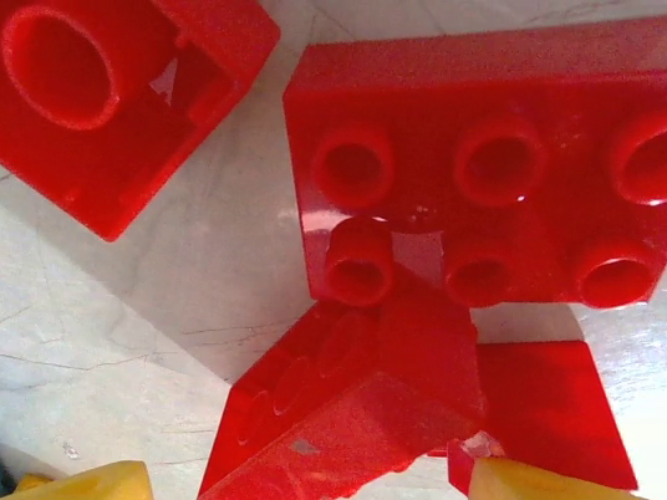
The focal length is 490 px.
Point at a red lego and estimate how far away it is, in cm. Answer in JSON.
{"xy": [361, 388], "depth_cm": 7.1}
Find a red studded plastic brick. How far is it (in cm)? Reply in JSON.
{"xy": [90, 96], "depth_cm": 5.5}
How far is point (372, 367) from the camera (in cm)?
6.9
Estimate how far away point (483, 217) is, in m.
0.059
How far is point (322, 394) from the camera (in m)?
0.078
